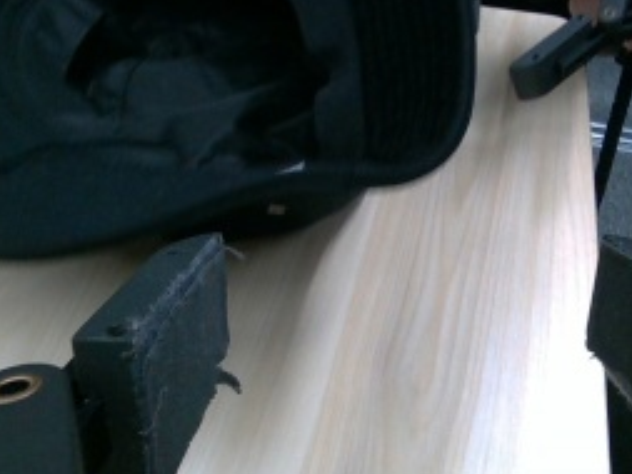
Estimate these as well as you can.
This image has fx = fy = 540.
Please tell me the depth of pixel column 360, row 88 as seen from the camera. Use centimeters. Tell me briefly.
Close to 20.4 cm.

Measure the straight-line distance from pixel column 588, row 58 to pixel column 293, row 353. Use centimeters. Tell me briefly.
Somewhere around 18.3 cm.

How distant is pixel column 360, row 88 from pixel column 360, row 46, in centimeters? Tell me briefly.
Approximately 1.6 cm.

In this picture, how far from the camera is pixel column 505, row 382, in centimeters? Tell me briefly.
It's 20.5 cm away.

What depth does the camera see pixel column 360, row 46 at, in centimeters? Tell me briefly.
Its depth is about 20.3 cm.

